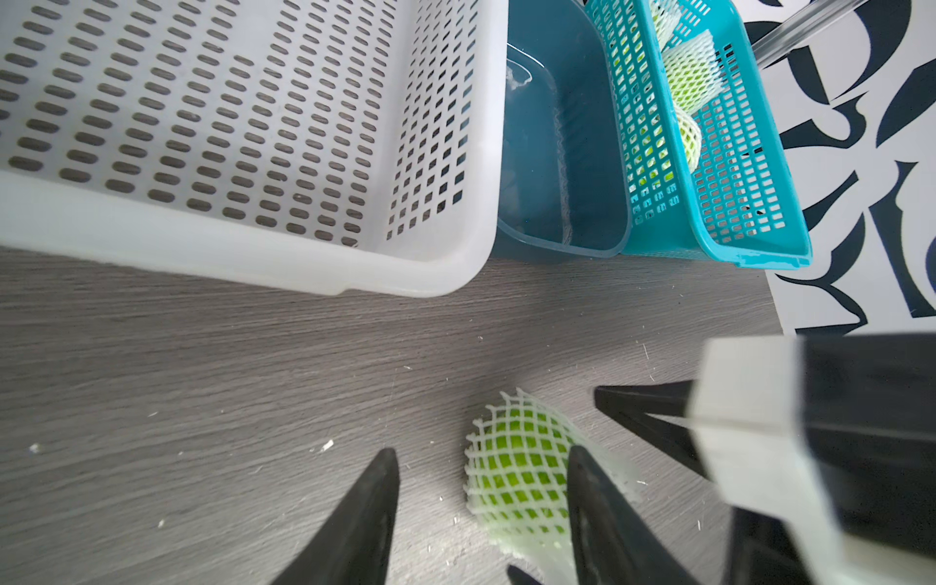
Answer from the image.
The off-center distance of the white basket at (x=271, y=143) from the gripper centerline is 5.1 inches left.
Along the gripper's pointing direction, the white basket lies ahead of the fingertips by 6.3 inches.
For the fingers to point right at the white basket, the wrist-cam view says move up.
